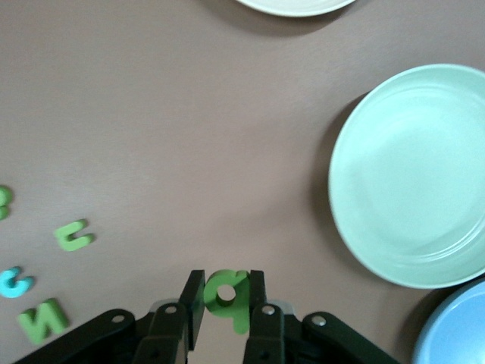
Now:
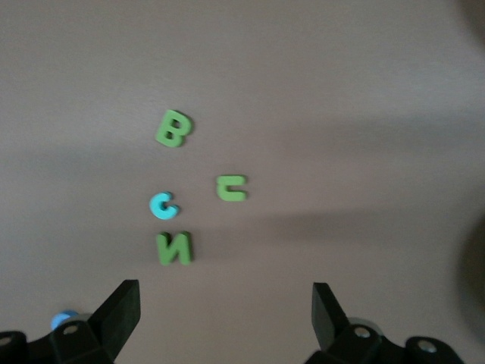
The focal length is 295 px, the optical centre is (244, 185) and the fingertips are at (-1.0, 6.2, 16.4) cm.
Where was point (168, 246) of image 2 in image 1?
[34, 322]
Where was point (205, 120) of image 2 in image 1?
[22, 183]
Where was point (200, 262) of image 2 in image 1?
[77, 323]
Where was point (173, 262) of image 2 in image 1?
[47, 337]
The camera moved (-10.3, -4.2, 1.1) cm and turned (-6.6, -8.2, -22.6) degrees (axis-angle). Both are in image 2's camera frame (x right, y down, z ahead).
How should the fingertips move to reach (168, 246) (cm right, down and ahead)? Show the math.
In image 1: (34, 322)
Lens distortion: small
Without the rotation = (34, 322) rotated by (6.6, 8.2, 22.6) degrees = (71, 202)
Disparity in x = 71 - 168 = -97 px
Pixels from centre = 71 - 244 = -173 px
Depth = (focal length * move right - pixels from centre * move ahead) / disparity = (295 * (-10.3) - (-173) * 1.1) / (-97) = (-3038.5 - (-190.3)) / (-97) = -2848.2 / (-97) = 29.4 cm
Right of the camera = (x - centre x) * depth / focal length = (168 - 244) * 29.4 / 295 = -7.6 cm
Down from the camera = (y - centre y) * depth / focal length = (246 - 185) * 29.4 / 295 = 6.1 cm
From the fingertips = (right, down, depth) - fingertips = (-7.6, 6.1, 29.4) - (-1.0, 6.2, 16.4) = (-6.6, -0.1, 13.0) cm
Between the fingers? no
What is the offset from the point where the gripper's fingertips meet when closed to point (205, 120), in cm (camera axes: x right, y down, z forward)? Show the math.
In image 1: (22, 183)
Lens distortion: small
Without the rotation = (22, 183) rotated by (6.6, 8.2, 22.6) degrees = (100, 79)
Disparity in x = 100 - 205 = -105 px
Pixels from centre = 100 - 244 = -144 px
Depth = (focal length * move right - pixels from centre * move ahead) / disparity = (295 * (-10.3) - (-144) * 1.1) / (-105) = (-3038.5 - (-158.4)) / (-105) = -2880.1 / (-105) = 27.4 cm
Right of the camera = (x - centre x) * depth / focal length = (205 - 244) * 27.4 / 295 = -3.6 cm
Down from the camera = (y - centre y) * depth / focal length = (120 - 185) * 27.4 / 295 = -6.0 cm
From the fingertips = (right, down, depth) - fingertips = (-3.6, -6.0, 27.4) - (-1.0, 6.2, 16.4) = (-2.6, -12.2, 11.0) cm
Between the fingers? no
